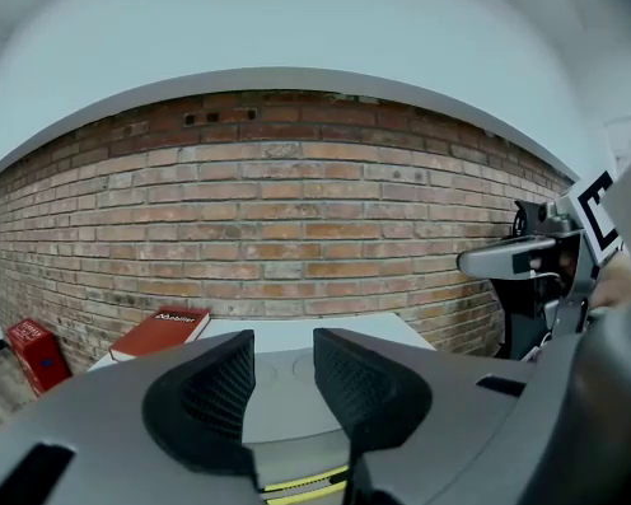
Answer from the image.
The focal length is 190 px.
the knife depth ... not in this picture
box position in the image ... (159, 333)
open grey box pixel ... not in view
